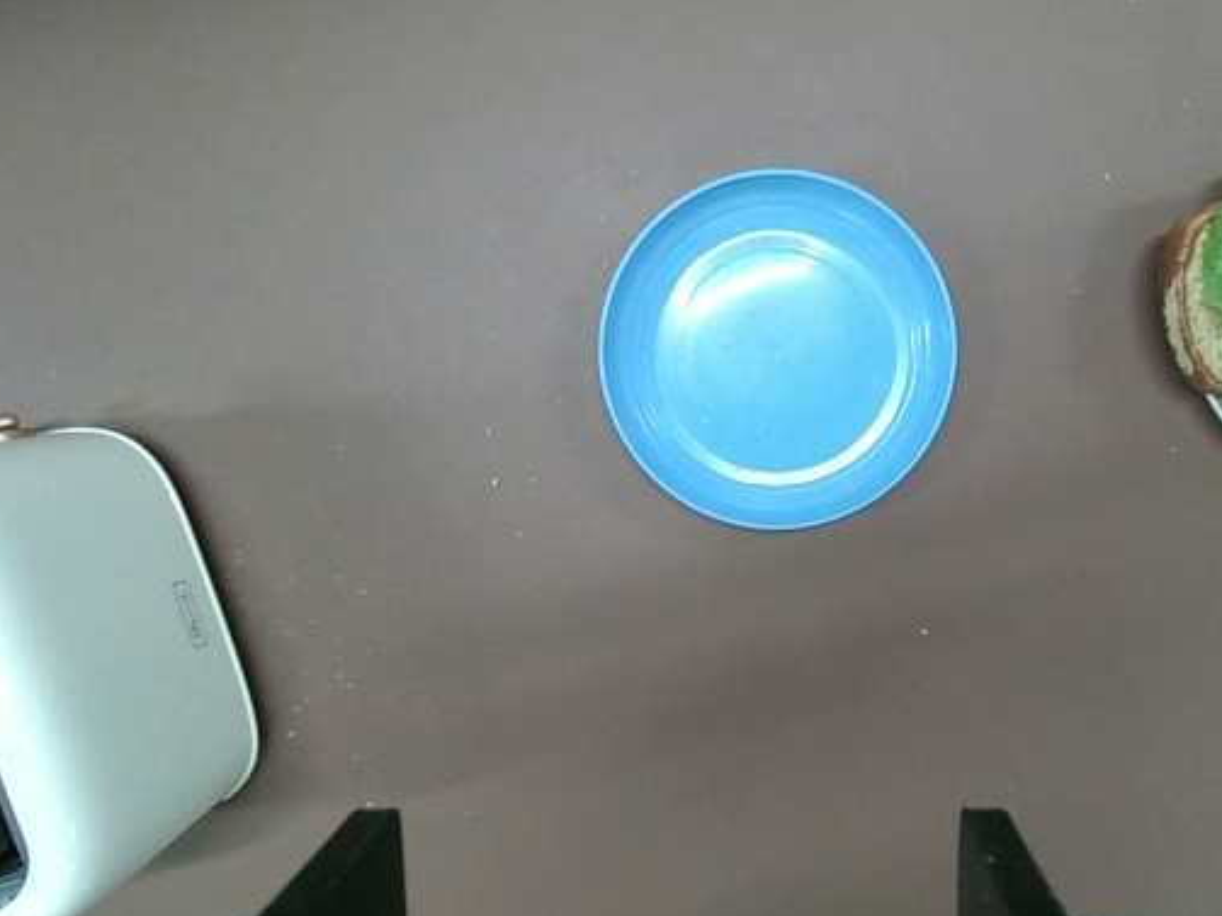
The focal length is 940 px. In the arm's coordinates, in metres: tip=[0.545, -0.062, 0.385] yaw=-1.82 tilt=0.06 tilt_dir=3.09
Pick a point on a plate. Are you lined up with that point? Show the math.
Plate: pixel (776, 317)
Going straight down, the gripper lands at: (718, 483)
Offset right in the image ≈ 0.035 m
Offset up in the image ≈ 0.093 m
Image right, in the arm's axes = (cos(yaw), sin(yaw)) = (cos(-1.82), sin(-1.82)) = (-0.247, -0.969)
Image up, in the arm's axes = (-sin(yaw), cos(yaw)) = (0.969, -0.247)
Move = offset right · image right + offset up · image up = 0.035 · (-0.247, -0.969) + 0.093 · (0.969, -0.247) = (0.081, -0.057) m
Goal = tip + move = (0.545, -0.062) + (0.081, -0.057) = (0.626, -0.119) m
Length of the move = √(0.081² + (-0.057)²) = 0.099 m
Lined up (within 0.02 m)? 0.099 ≥ 0.02, so no
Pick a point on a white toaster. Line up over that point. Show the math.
White toaster: pixel (108, 730)
Going straight down, the gripper lands at: (718, 483)
Offset right in the image ≈ -0.280 m
Offset up in the image ≈ -0.089 m
Image right, in the arm's axes = (cos(yaw), sin(yaw)) = (cos(-1.82), sin(-1.82)) = (-0.247, -0.969)
Image up, in the arm's axes = (-sin(yaw), cos(yaw)) = (0.969, -0.247)
Move = offset right · image right + offset up · image up = -0.280 · (-0.247, -0.969) + (-0.089) · (0.969, -0.247) = (-0.017, 0.293) m
Goal = tip + move = (0.545, -0.062) + (-0.017, 0.293) = (0.528, 0.231) m
Length of the move = √((-0.017)² + 0.293²) = 0.293 m
Lined up already (within 0.02 m)? 0.293 ≥ 0.02, so no
